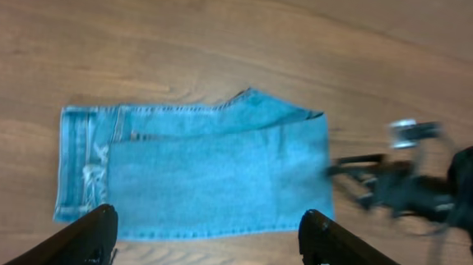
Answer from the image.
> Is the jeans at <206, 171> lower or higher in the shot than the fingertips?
higher
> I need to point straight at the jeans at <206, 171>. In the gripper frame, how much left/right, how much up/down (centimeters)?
0.7 centimeters to the left, then 21.5 centimeters down
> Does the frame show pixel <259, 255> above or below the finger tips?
below
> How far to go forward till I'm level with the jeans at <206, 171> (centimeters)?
32.2 centimeters
